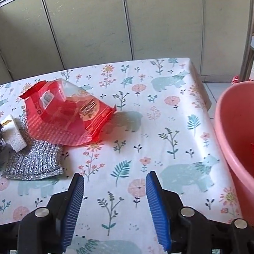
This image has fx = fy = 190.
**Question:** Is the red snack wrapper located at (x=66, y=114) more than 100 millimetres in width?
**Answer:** No

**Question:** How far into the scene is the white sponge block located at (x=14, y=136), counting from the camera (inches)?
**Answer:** 8.8

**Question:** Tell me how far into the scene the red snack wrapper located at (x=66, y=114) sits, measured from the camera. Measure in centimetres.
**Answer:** 25.1

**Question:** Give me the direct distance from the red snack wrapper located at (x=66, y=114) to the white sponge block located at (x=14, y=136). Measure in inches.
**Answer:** 3.1

